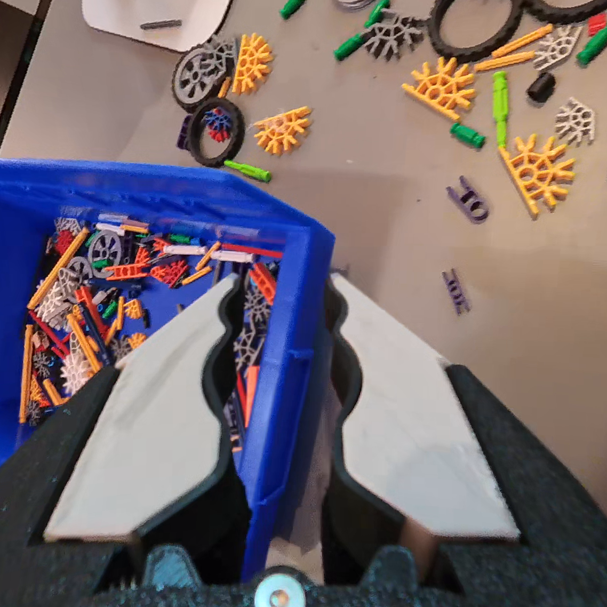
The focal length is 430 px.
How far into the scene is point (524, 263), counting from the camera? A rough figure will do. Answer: 8in
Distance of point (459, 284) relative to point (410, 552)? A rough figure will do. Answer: 7in
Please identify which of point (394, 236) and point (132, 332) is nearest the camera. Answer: point (394, 236)
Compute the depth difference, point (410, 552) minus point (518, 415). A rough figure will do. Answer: -6in
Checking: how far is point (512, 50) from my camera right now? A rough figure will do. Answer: 9in
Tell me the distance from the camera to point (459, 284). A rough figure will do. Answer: 9in
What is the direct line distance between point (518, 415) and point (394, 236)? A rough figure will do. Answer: 4in
